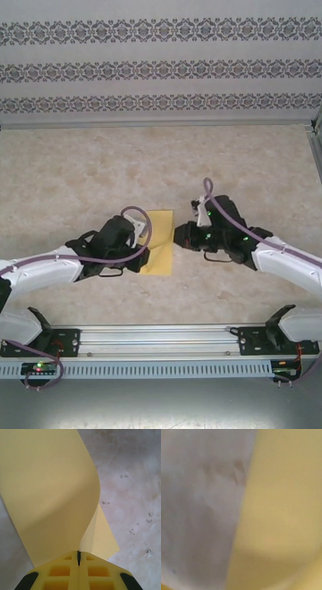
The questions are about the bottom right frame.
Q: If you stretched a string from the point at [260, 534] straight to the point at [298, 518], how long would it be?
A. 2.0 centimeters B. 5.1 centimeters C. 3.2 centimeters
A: C
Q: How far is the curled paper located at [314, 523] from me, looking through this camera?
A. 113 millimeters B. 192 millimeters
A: B
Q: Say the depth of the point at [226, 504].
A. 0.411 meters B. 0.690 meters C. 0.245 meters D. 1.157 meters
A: C
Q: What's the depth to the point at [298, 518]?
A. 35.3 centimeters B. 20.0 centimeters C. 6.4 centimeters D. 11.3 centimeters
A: B
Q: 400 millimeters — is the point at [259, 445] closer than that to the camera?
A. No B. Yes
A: B
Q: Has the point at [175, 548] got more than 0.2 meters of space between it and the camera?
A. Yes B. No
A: A
